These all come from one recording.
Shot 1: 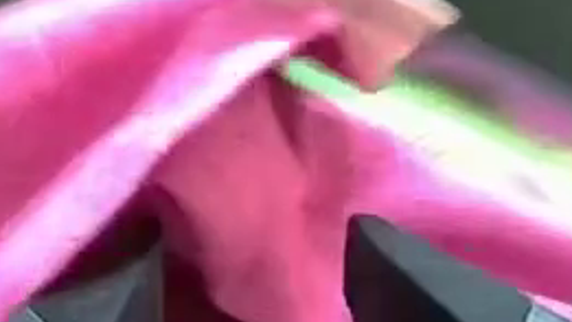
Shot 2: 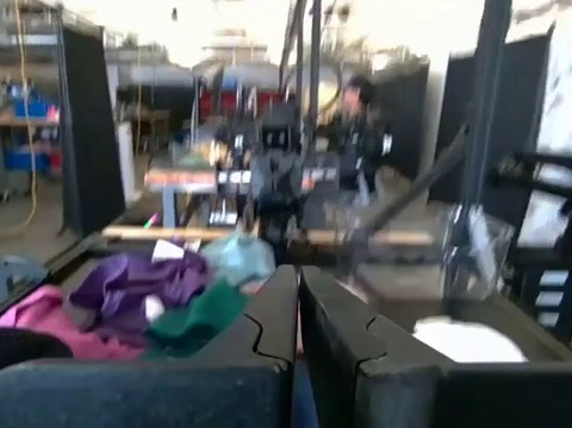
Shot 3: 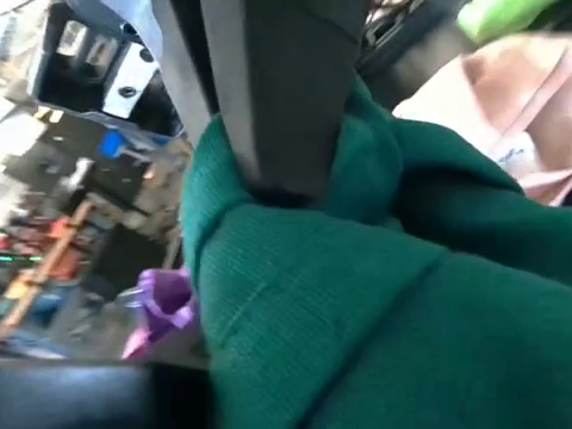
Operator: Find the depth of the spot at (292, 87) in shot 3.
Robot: 6.4 centimetres
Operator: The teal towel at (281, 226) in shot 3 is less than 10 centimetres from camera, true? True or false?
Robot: true
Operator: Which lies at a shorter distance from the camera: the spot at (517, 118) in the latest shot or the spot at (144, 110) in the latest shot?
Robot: the spot at (144, 110) in the latest shot
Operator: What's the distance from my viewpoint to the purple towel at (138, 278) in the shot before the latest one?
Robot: 51.8 centimetres
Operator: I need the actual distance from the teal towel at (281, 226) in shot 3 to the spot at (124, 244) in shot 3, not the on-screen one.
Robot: 377.5 centimetres
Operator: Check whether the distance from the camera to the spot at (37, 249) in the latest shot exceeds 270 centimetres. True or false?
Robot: true
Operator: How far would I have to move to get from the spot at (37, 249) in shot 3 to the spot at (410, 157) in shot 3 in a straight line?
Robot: 413.6 centimetres
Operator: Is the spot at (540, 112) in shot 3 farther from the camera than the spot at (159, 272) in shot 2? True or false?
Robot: false
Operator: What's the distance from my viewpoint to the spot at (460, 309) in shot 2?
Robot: 56.9 centimetres
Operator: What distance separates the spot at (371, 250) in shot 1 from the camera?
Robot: 9.7 centimetres
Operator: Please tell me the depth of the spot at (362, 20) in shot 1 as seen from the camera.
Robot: 10.9 centimetres
